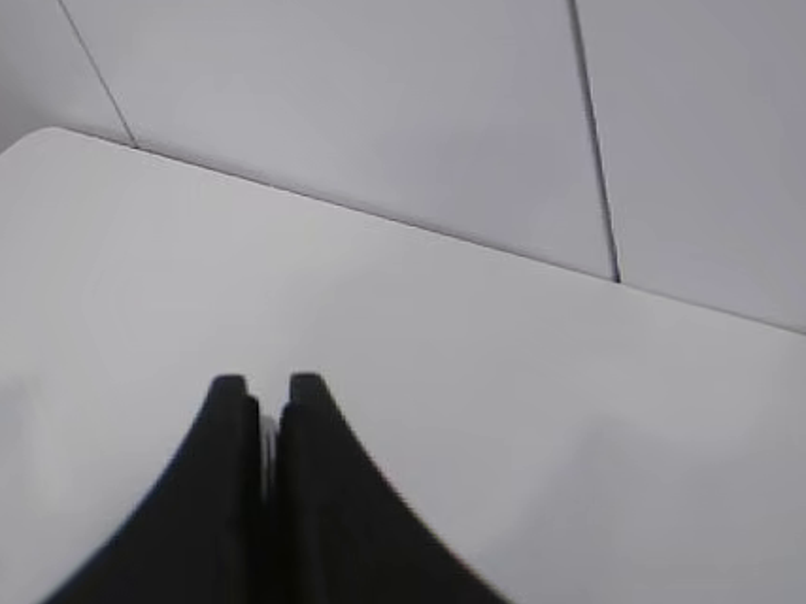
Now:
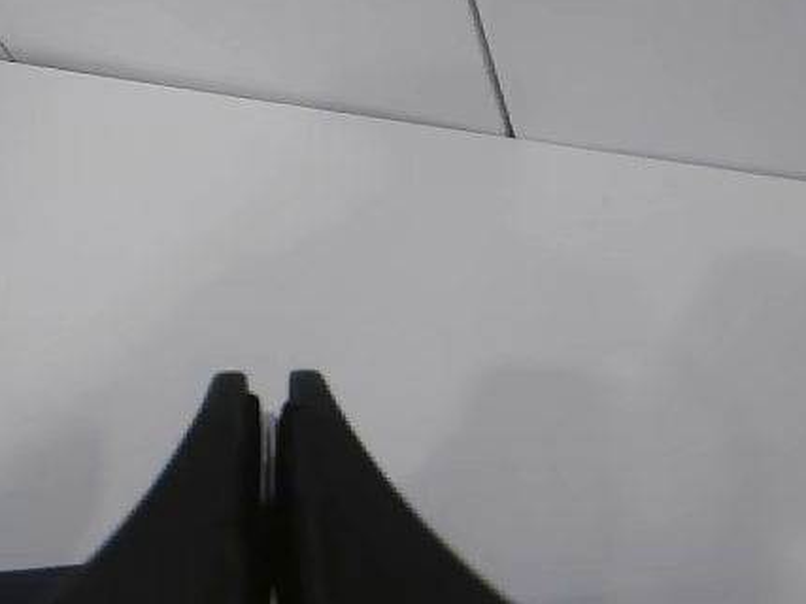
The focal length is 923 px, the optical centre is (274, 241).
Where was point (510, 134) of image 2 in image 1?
[616, 280]
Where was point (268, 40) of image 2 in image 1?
[392, 166]
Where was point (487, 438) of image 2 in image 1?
[590, 561]
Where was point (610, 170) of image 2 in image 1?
[708, 321]
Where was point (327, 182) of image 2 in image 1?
[437, 299]
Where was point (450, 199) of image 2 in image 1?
[555, 329]
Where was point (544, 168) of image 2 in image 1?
[645, 312]
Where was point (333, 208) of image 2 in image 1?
[442, 325]
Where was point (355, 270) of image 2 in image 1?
[464, 387]
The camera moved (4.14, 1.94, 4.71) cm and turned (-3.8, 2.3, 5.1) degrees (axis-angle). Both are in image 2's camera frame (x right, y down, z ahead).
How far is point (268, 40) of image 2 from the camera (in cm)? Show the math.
In image 1: (392, 166)
Lens distortion: small
With the camera's turn undone = (392, 166) rotated by (3.8, -2.3, -5.1) degrees = (345, 96)
Shift in x = 345 - 268 = 77 px
Pixels from centre = 345 - 274 = 71 px
Depth = (focal length × move right - pixels from centre × move ahead) / shift = (923 × 4.14 - 71 × 4.71) / 77 = (3821.22 - 334.41) / 77 = 3486.81 / 77 = 45.3 cm
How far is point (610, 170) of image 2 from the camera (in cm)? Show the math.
In image 1: (708, 321)
Lens distortion: small
With the camera's turn undone = (708, 321) rotated by (3.8, -2.3, -5.1) degrees = (665, 222)
Shift in x = 665 - 610 = 55 px
Pixels from centre = 665 - 274 = 391 px
Depth = (focal length × move right - pixels from centre × move ahead) / shift = (923 × 4.14 - 391 × 4.71) / 55 = (3821.22 - 1841.61) / 55 = 1979.61 / 55 = 36.0 cm
